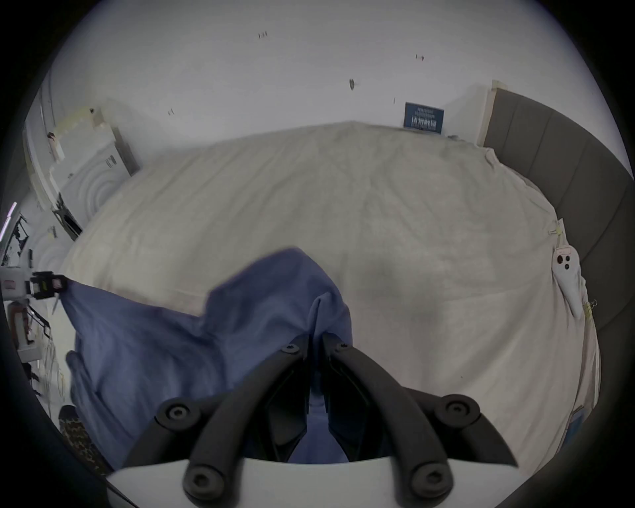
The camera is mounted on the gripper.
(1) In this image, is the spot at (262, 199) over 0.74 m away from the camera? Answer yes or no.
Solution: No
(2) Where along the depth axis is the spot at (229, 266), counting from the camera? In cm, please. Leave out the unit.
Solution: 23.5
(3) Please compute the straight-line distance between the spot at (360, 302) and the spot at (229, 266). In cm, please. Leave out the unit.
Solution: 17.4
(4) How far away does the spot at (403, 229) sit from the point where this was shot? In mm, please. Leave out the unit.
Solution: 241
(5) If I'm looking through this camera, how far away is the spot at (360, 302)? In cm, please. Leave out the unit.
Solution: 18.9
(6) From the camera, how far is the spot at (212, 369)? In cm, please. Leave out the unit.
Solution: 14.3
